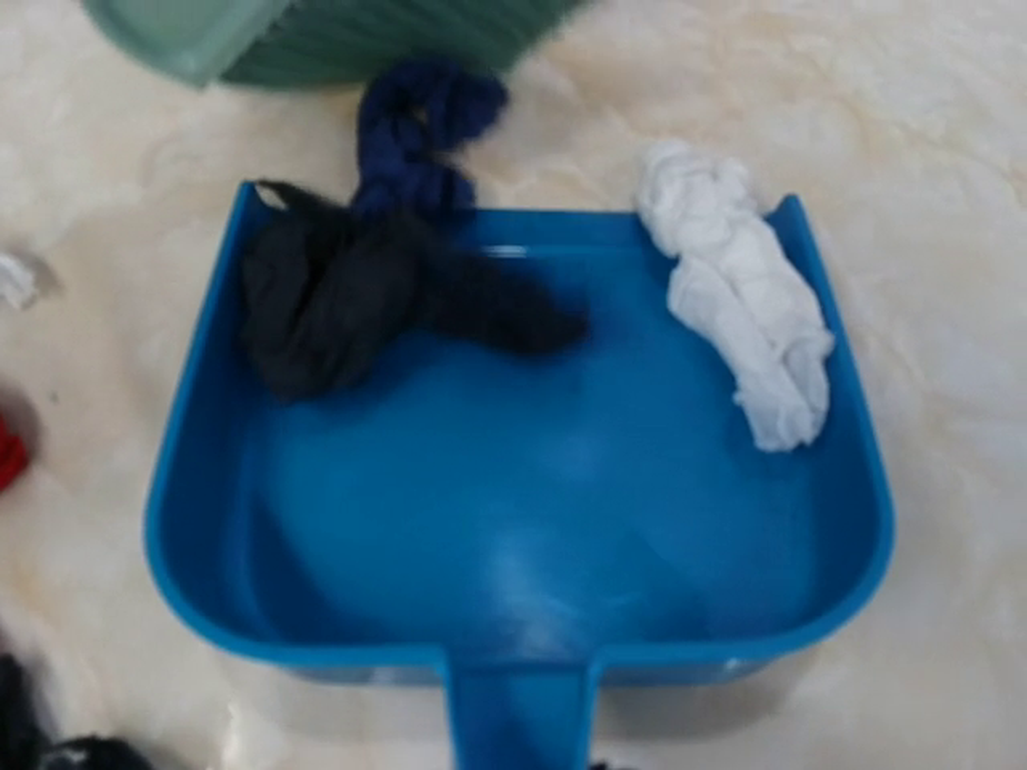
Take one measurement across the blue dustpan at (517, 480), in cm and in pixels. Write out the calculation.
Actual size ~ 11.5 cm
Edge pixels: (156, 472), (886, 489)
Size in the image = sqrt((886 - 156)**2 + (489 - 472)**2) = 730 px
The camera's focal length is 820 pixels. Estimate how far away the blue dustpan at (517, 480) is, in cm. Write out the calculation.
Distance = focal length * actual size / size in the image = 820 * 11.5 / 730 = 12.9 cm
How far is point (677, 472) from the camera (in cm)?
15.0
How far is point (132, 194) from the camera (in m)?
0.186
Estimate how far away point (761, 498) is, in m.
0.147
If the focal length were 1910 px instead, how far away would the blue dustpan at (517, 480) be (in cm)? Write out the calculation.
Distance = focal length * actual size / size in the image = 1910 * 11.5 / 730 = 30.1 cm
